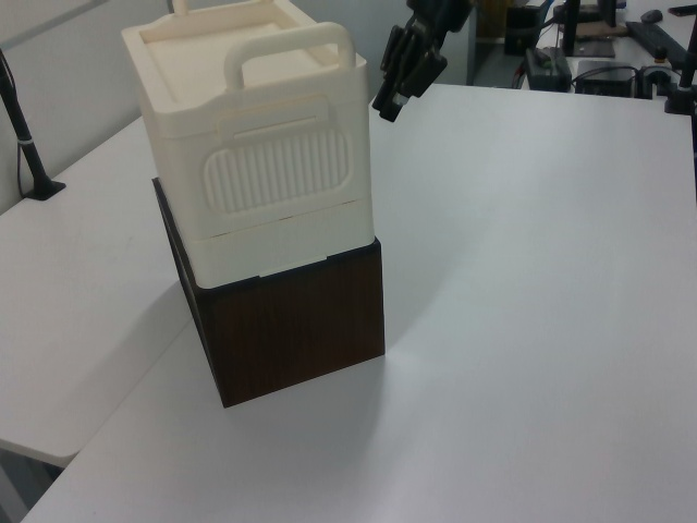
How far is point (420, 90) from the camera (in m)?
0.800
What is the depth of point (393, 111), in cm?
82.9
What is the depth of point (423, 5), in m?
0.770
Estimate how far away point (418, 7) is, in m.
0.773
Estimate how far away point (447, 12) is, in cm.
76.8
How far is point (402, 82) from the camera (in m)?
0.809
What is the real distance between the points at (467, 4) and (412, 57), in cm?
8.6
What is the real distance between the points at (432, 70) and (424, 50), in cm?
3.0
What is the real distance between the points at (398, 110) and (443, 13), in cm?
12.5
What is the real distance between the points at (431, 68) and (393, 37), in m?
0.114
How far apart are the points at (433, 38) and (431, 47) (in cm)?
1.2
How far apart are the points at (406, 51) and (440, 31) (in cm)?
4.8
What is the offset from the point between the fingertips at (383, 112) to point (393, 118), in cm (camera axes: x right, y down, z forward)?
1.2, 1.0, -1.5
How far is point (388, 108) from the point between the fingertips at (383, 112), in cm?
2.5
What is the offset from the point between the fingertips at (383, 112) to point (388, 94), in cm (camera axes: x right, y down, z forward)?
0.6, -2.5, 0.4
